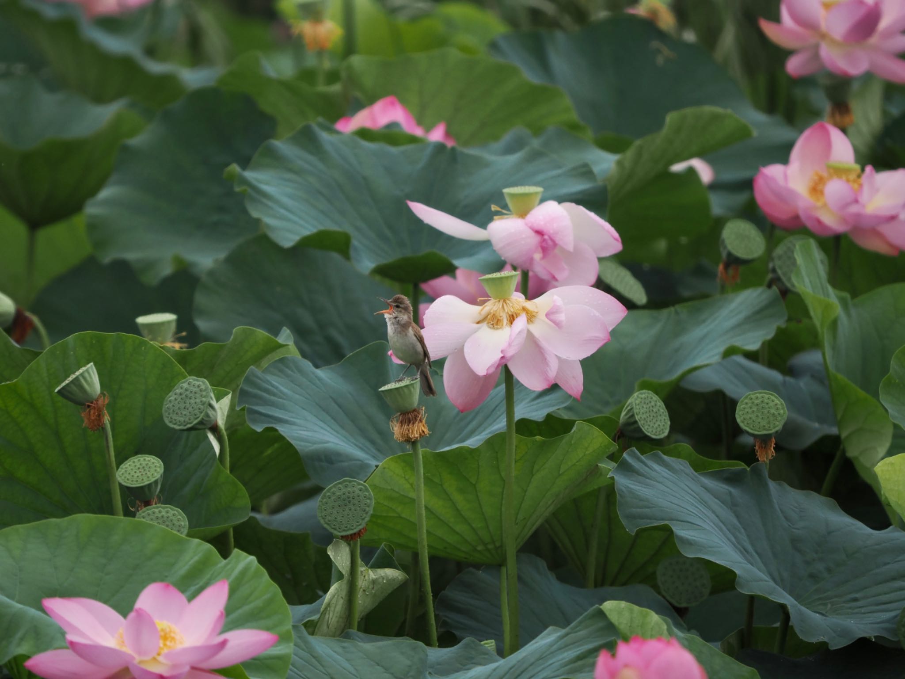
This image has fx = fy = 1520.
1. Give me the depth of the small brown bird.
2.01 m
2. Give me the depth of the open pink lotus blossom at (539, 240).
2.19 m
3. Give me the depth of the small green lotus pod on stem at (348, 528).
1.98 m
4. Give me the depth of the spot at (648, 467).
2.20 m
